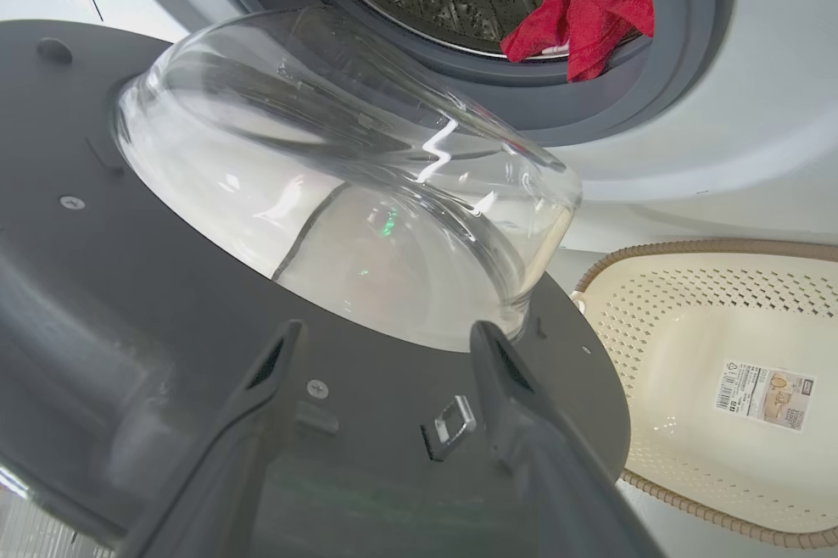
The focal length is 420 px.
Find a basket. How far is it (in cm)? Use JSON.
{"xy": [755, 331], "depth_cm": 44.6}
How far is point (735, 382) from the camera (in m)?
0.45
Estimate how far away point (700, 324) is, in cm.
47.8
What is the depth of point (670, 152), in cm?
30.5
